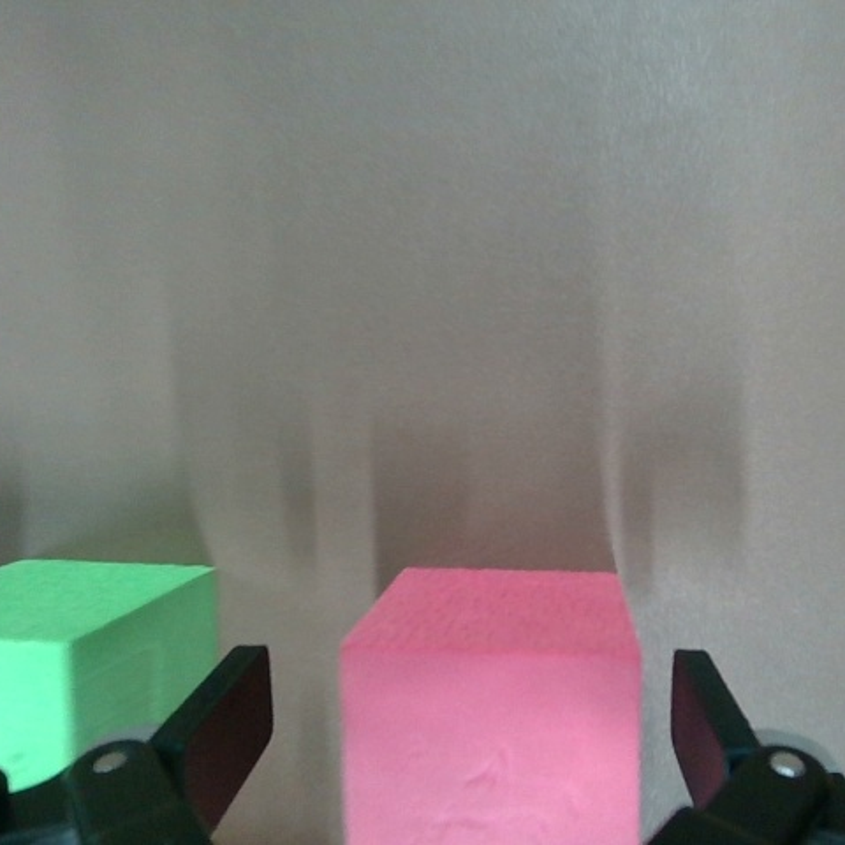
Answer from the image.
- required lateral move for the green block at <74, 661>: left
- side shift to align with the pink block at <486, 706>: 0.5 centimeters to the right
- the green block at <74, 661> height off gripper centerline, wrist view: 1.5 centimeters up
